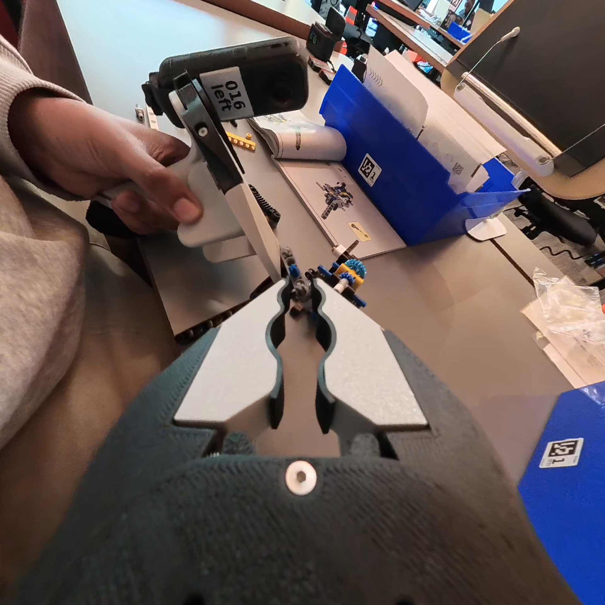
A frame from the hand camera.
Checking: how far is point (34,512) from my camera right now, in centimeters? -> 14.8 cm.
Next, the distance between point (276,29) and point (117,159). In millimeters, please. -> 848 mm.
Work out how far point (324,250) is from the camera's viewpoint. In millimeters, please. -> 303 mm.
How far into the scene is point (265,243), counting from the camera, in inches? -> 6.5 in.
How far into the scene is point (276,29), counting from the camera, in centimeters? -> 69.6 cm.
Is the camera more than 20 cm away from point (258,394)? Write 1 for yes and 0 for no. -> 0
